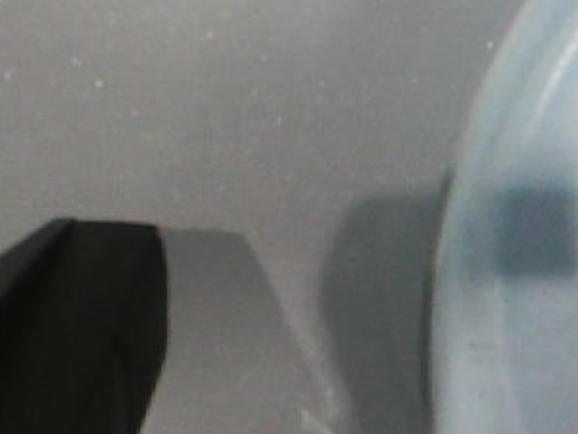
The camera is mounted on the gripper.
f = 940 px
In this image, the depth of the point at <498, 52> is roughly 0.131 m.
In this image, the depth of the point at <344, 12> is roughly 0.130 m.
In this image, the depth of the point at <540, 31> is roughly 0.131 m.
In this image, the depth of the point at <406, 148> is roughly 0.136 m.
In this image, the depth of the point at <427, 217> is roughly 0.140 m.
